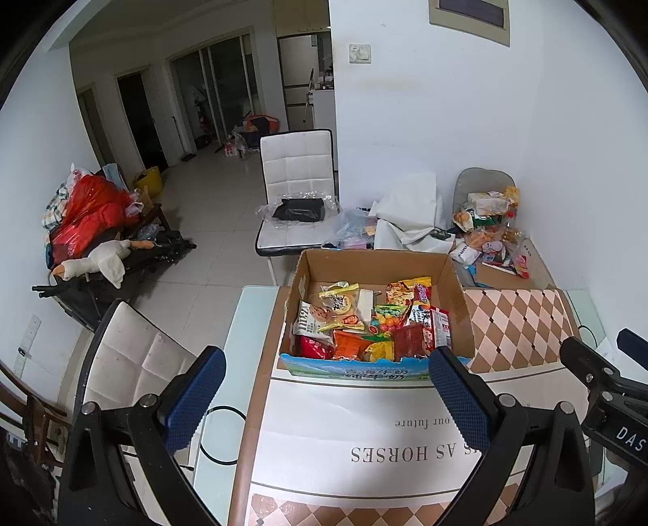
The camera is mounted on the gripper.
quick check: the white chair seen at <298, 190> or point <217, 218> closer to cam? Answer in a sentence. It's the white chair seen at <298, 190>.
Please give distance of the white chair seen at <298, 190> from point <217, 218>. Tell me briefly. About 1157 mm apart.
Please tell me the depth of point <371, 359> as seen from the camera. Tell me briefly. Depth: 466 mm.
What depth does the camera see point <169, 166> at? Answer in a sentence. The camera is 3548 mm from point <169, 166>.
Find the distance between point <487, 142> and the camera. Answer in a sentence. It's roughly 876 mm from the lens.
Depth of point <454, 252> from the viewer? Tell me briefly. Maybe 1026 mm.
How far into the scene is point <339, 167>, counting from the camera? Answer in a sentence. I'd say 1125 mm.
